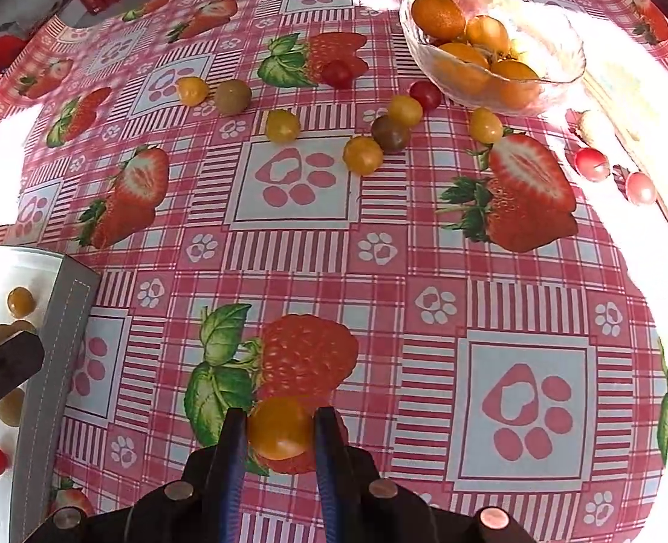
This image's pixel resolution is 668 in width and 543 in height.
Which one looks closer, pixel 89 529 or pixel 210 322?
pixel 89 529

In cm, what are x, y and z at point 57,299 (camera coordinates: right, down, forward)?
(-15.5, 1.0, 16.8)

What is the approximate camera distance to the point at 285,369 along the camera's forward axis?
168 millimetres

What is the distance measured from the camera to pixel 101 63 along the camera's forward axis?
33.6 cm

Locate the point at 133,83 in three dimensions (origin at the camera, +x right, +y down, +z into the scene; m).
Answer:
(-0.184, -0.194, 0.294)

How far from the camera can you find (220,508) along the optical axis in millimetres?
64

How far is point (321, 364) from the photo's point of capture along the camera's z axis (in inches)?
6.55

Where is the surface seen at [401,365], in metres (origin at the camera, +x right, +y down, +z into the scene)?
(0.031, 0.041, 0.161)

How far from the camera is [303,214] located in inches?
7.84

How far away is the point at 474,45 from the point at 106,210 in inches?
11.02

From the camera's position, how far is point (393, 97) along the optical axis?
0.225 m

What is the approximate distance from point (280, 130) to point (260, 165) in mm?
25

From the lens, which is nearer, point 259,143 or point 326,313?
point 326,313

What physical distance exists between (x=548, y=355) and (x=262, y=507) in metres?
0.151

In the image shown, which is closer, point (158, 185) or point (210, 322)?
point (210, 322)

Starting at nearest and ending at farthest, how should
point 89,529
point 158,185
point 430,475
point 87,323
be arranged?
1. point 89,529
2. point 430,475
3. point 87,323
4. point 158,185

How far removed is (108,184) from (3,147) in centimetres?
25.4

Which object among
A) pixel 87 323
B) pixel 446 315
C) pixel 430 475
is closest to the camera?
pixel 430 475

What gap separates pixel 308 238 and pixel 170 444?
12.8 centimetres

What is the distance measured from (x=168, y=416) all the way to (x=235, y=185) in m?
0.138

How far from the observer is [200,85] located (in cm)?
24.2

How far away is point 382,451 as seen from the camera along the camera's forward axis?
0.147 m

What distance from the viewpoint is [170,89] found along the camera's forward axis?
0.881 feet
